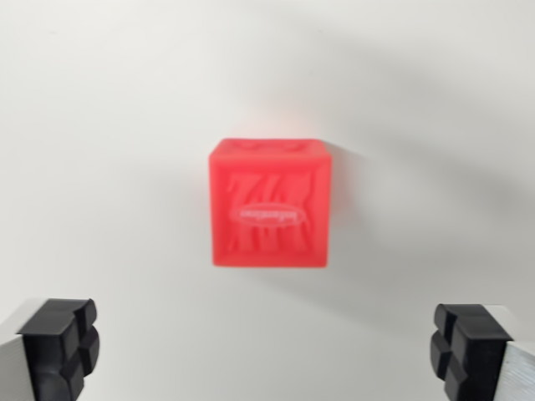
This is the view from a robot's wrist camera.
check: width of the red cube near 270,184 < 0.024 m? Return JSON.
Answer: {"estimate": false}
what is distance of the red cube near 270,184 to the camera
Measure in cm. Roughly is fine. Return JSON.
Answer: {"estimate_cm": 19}
